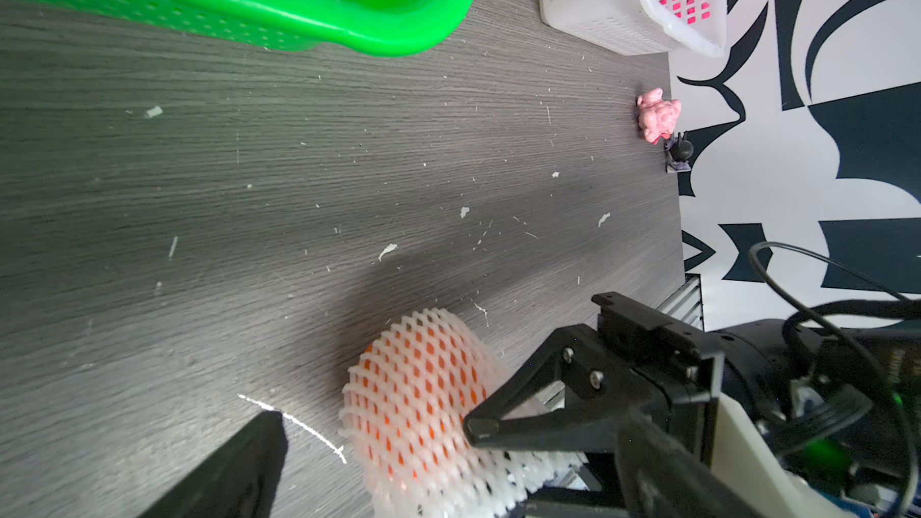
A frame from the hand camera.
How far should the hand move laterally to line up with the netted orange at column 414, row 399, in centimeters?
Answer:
Estimate: 1.3 cm left.
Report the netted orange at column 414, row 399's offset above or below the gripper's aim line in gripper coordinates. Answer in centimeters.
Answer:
Shift 5.1 cm down.
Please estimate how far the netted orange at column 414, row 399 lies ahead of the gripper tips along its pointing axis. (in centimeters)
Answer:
Roughly 5.2 cm ahead of the tips.
